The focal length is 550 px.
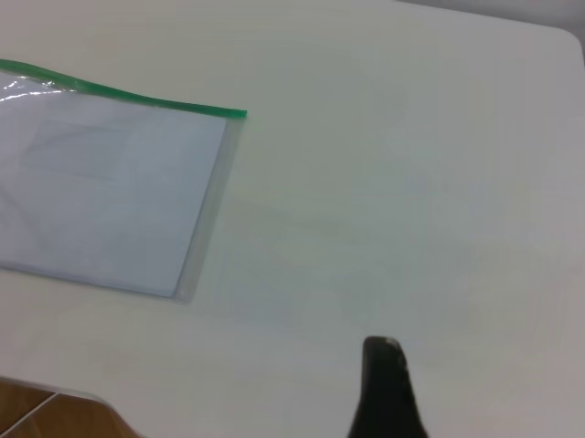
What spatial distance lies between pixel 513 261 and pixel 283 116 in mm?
282

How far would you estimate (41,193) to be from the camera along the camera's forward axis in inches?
21.36

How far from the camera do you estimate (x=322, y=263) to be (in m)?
0.53

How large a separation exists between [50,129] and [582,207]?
0.56 metres

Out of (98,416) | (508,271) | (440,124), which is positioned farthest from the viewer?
(440,124)

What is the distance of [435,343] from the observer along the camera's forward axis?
0.49 m

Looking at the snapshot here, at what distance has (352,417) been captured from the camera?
1.497 ft

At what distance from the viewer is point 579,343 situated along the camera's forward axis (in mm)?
501

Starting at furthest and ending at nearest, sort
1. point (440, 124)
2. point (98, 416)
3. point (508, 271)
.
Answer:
point (440, 124) > point (508, 271) > point (98, 416)

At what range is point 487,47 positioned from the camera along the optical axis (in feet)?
2.29

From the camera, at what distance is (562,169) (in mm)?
604

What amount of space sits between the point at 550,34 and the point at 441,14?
0.466ft

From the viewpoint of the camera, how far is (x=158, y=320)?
0.49 metres

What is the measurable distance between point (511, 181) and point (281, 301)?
281 millimetres

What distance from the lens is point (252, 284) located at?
0.51m

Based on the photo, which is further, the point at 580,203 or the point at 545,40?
the point at 545,40

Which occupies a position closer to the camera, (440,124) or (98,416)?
(98,416)

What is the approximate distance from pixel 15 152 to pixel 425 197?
0.42m

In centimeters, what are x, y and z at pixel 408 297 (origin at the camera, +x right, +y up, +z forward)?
(11.1, -6.8, 51.4)

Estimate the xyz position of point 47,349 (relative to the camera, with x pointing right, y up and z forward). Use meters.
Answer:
(-0.200, -0.105, 0.467)

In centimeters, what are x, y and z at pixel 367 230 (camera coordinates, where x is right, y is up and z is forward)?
(7.9, -0.7, 54.7)

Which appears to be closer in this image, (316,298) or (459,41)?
(316,298)

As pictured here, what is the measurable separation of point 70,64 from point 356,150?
0.34 metres
